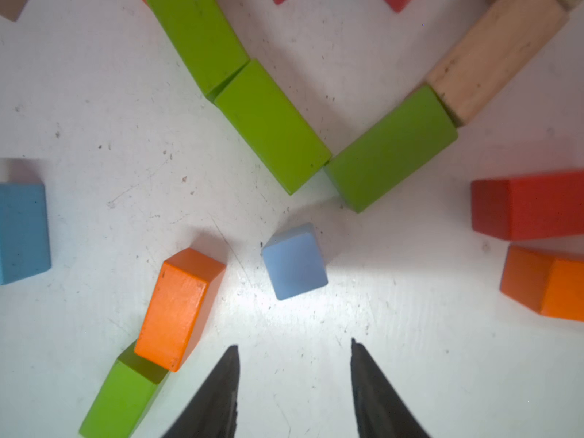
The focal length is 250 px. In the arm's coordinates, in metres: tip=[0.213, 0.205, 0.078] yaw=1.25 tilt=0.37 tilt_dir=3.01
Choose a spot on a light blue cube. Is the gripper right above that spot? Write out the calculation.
Light blue cube: at (293, 260)
Going straight down, the gripper lands at: (308, 287)
Gap right in the picture ≈ -0.008 m
Gap up in the picture ≈ 0.025 m
Picture right, in the arm's axes = (cos(yaw), sin(yaw)) = (cos(1.25), sin(1.25)) = (0.315, 0.949)
Picture up, in the arm's axes = (-sin(yaw), cos(yaw)) = (-0.949, 0.315)
Move = gap right × picture right + gap up × picture up = -0.008 × (0.315, 0.949) + 0.025 × (-0.949, 0.315) = (-0.026, 0.000) m
New position = tip + move = (0.213, 0.205) + (-0.026, 0.000) = (0.187, 0.205) m
Distance to move = √((-0.026)² + 0.000²) = 0.026 m
Lined up (within 0.02 m)? 0.026 ≥ 0.02, so no
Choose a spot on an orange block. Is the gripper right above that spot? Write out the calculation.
Orange block: at (191, 274)
Going straight down, the gripper lands at: (308, 287)
Gap right in the picture ≈ -0.065 m
Gap up in the picture ≈ 0.016 m
Picture right, in the arm's axes = (cos(yaw), sin(yaw)) = (cos(1.25), sin(1.25)) = (0.315, 0.949)
Picture up, in the arm's axes = (-sin(yaw), cos(yaw)) = (-0.949, 0.315)
Move = gap right × picture right + gap up × picture up = -0.065 × (0.315, 0.949) + 0.016 × (-0.949, 0.315) = (-0.036, -0.057) m
New position = tip + move = (0.213, 0.205) + (-0.036, -0.057) = (0.177, 0.148) m
Distance to move = √((-0.036)² + (-0.057)²) = 0.067 m
Lined up (within 0.02 m)? 0.067 ≥ 0.02, so no
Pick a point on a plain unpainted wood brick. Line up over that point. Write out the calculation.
Plain unpainted wood brick: at (517, 25)
Going straight down, the gripper lands at: (308, 287)
Gap right in the picture ≈ 0.098 m
Gap up in the picture ≈ 0.131 m
Picture right, in the arm's axes = (cos(yaw), sin(yaw)) = (cos(1.25), sin(1.25)) = (0.315, 0.949)
Picture up, in the arm's axes = (-sin(yaw), cos(yaw)) = (-0.949, 0.315)
Move = gap right × picture right + gap up × picture up = 0.098 × (0.315, 0.949) + 0.131 × (-0.949, 0.315) = (-0.093, 0.134) m
New position = tip + move = (0.213, 0.205) + (-0.093, 0.134) = (0.120, 0.339) m
Distance to move = √((-0.093)² + 0.134²) = 0.163 m
Already lined up (within 0.02 m)? 0.163 ≥ 0.02, so no
